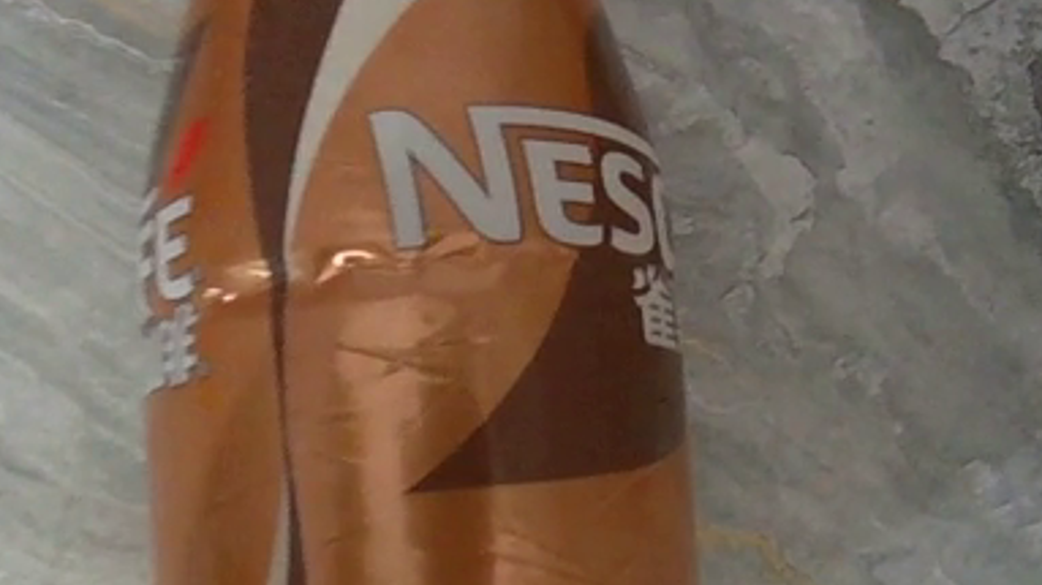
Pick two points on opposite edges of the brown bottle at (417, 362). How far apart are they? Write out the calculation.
True span ~ 4.8 cm
Opposite edges: (164, 380), (677, 345)
Span in the image = sqrt((677 - 164)**2 + (380 - 345)**2) = 514 px
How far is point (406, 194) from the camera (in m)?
0.089
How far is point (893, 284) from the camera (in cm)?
14.7
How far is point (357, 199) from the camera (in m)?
0.090
